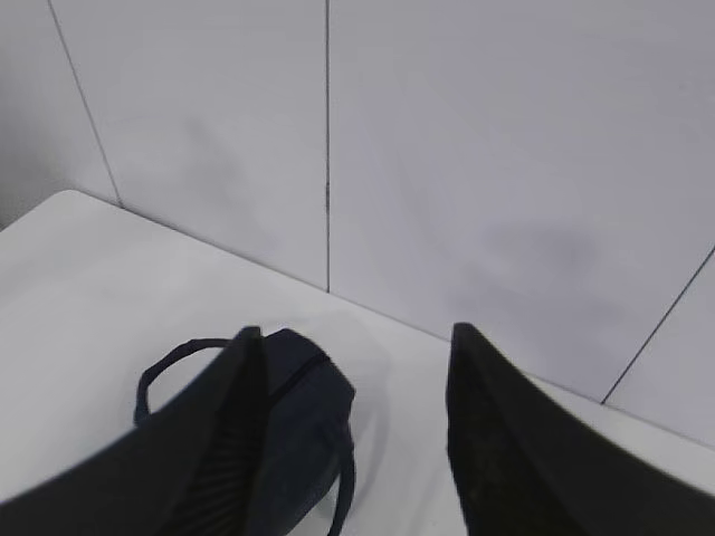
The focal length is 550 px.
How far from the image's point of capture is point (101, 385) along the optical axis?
71.6 cm

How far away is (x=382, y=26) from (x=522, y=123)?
0.509ft

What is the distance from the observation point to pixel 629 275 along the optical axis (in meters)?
0.557

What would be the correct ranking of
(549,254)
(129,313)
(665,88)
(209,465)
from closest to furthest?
(209,465) → (665,88) → (549,254) → (129,313)

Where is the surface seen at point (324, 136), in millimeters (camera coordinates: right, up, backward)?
(-40, 126, -624)

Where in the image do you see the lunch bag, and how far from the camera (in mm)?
[296,437], 471 mm

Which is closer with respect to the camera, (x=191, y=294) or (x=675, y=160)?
(x=675, y=160)

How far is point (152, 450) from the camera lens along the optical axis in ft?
0.240

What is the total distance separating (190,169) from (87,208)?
290 mm

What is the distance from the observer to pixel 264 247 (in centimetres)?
83.2

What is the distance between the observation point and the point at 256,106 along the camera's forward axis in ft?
2.114

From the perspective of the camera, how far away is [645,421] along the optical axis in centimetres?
69.4

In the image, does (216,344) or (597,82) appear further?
(216,344)

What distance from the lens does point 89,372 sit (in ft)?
2.392

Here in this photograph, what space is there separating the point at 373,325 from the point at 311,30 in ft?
1.376

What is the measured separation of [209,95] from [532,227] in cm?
40.9

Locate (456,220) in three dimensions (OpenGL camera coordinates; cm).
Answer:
(10.9, 3.1, -61.6)

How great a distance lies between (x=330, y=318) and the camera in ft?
2.632
